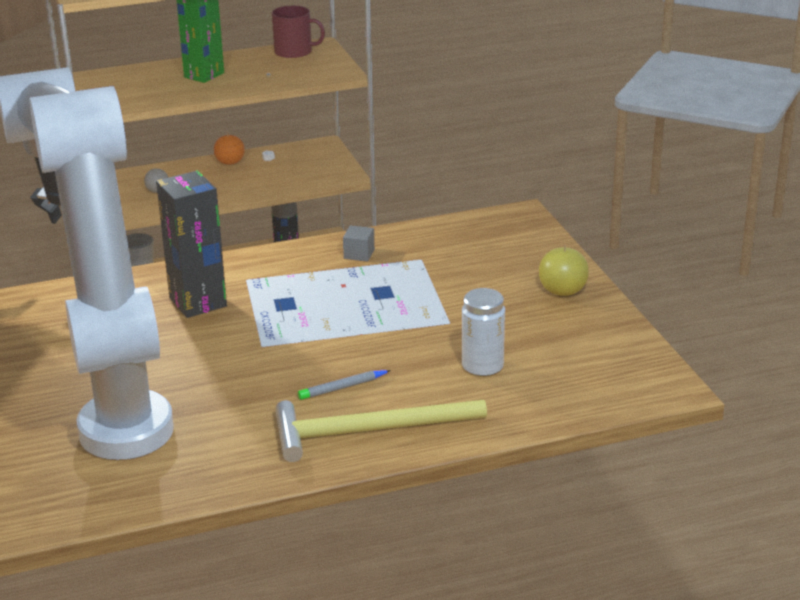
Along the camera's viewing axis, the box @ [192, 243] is 2.3 meters out.
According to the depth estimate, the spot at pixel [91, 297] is 1.9 meters from the camera.
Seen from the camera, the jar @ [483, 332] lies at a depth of 2.1 meters.
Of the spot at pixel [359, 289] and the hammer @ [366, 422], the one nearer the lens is the hammer @ [366, 422].
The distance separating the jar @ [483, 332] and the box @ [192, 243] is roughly 0.5 meters.
